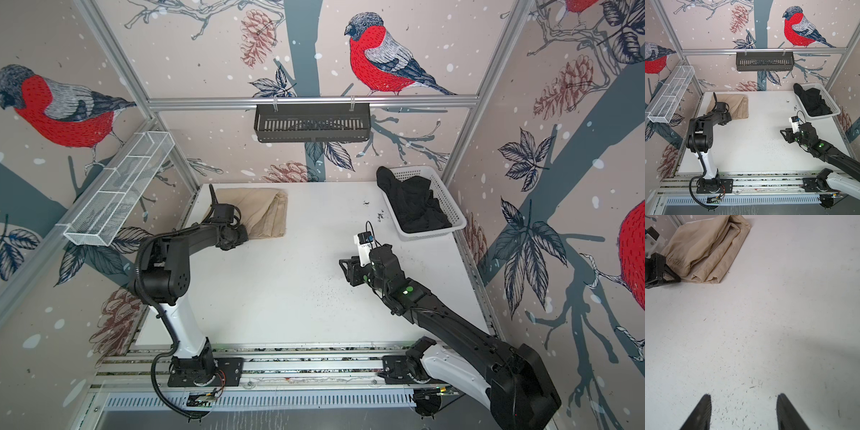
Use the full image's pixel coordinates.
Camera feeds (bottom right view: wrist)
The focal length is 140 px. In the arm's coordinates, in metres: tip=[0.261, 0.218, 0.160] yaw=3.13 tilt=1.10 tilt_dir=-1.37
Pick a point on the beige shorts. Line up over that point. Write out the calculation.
Beige shorts: at (708, 247)
Going straight down, the gripper lands at: (781, 411)
Offset right in the picture ≈ -0.154 m
Offset up in the picture ≈ 0.401 m
Picture right, in the arm's axes = (cos(yaw), sin(yaw)) = (cos(3.13), sin(3.13)) = (-1.000, 0.012)
Picture up, in the arm's axes = (-sin(yaw), cos(yaw)) = (-0.012, -1.000)
Move = offset right × picture right + offset up × picture up = -0.154 × (-1.000, 0.012) + 0.401 × (-0.012, -1.000) = (0.149, -0.403) m
New position = tip + move = (0.261, 0.218) + (0.149, -0.403) = (0.410, -0.185) m
Length of the move = √(0.149² + (-0.403)²) = 0.430 m
Lined up to begin with (within 0.02 m)? 0.430 ≥ 0.02, so no
